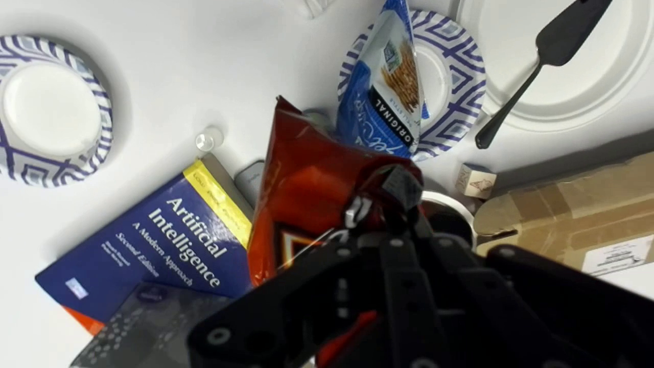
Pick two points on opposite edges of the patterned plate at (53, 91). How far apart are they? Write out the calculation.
Real size: about 14.4 cm
Opposite edges: (56, 44), (56, 186)
Size in the image = 186 - 44 = 142 px
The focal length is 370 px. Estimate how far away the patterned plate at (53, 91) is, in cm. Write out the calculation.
Depth = focal length * real size / size in the image = 370 * 14.4 / 142 = 37.5 cm
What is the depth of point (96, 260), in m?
0.414
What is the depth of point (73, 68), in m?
0.363
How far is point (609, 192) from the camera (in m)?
0.364
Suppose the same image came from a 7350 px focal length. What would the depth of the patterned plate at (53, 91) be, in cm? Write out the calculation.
Depth = focal length * real size / size in the image = 7350 * 14.4 / 142 = 745.4 cm
